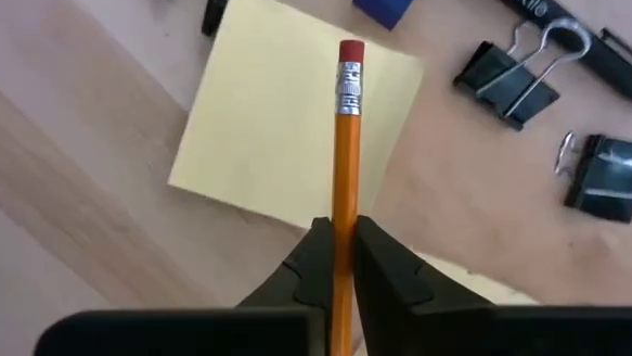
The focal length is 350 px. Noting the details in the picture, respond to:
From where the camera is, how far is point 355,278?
9.9 cm

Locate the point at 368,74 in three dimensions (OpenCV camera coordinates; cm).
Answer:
(2.0, -4.0, 13.5)

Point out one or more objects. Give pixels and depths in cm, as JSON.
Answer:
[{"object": "orange pencil", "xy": [346, 147], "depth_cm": 9.6}, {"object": "yellow sticky note", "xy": [295, 121], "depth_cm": 13.5}, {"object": "small blue eraser", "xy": [388, 1], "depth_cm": 13.0}]

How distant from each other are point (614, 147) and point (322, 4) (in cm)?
12.8

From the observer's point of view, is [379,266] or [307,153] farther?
[307,153]

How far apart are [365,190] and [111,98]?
10.2 centimetres

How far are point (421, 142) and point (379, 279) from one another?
7.8 cm

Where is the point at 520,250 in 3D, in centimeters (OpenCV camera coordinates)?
(8.6, 3.0, 14.7)

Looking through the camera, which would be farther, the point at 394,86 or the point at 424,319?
the point at 394,86

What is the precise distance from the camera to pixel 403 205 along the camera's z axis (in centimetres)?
14.1

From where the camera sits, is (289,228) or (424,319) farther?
(289,228)

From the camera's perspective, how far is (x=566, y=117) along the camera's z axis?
0.472 ft

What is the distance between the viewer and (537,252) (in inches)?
5.80

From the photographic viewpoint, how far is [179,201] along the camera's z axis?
0.135 m

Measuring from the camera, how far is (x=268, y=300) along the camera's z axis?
0.061 metres

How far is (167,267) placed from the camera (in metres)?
0.137

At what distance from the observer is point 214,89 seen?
0.132m

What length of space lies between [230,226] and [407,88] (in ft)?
0.286
